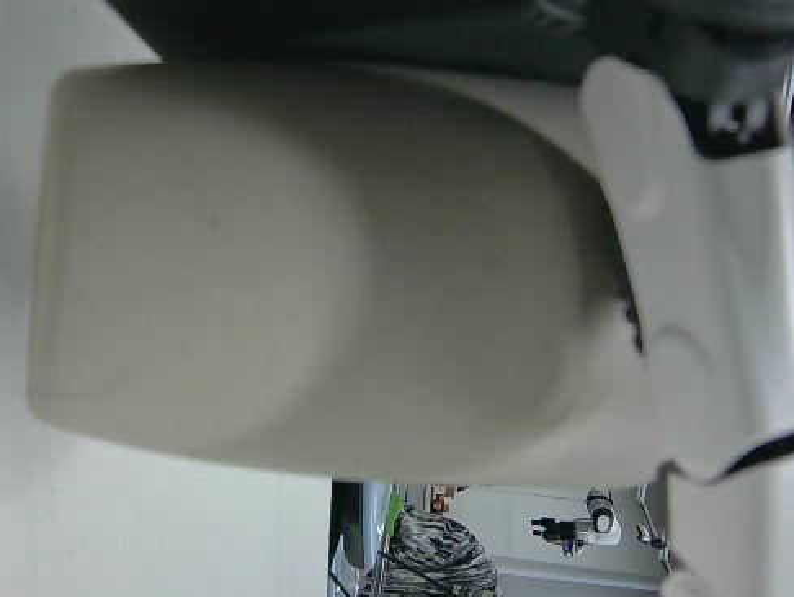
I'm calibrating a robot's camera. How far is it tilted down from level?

6°.

